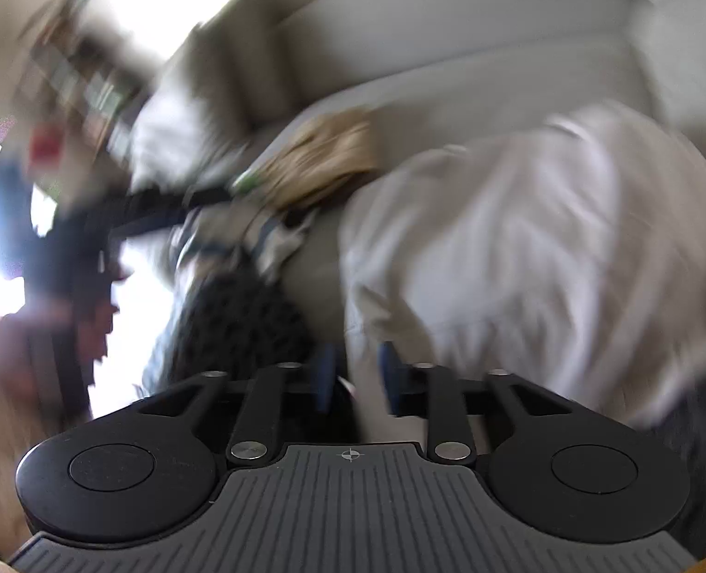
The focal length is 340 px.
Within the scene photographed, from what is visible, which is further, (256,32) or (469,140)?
(256,32)

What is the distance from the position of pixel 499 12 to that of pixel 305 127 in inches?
17.86

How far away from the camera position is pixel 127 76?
1.44 meters

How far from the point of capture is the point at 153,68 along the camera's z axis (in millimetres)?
1316

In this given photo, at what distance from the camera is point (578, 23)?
0.37m

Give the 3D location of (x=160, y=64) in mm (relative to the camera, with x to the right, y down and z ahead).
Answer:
(-978, -1114, 1262)

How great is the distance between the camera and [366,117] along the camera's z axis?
506mm

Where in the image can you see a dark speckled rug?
(236, 319)

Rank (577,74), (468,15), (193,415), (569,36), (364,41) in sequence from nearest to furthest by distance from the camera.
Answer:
(193,415) → (577,74) → (569,36) → (468,15) → (364,41)

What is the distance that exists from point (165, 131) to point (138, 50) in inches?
30.98

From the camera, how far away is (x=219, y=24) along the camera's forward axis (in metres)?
0.78

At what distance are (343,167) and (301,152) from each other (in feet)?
0.54

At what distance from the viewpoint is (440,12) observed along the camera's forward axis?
0.53 meters

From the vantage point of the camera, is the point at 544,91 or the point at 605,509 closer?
the point at 605,509

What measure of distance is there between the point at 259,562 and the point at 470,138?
1.361 ft

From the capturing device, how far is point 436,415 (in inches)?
2.78

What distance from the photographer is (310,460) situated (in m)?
0.06

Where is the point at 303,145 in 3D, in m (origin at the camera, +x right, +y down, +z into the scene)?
(-0.085, -0.236, 0.541)
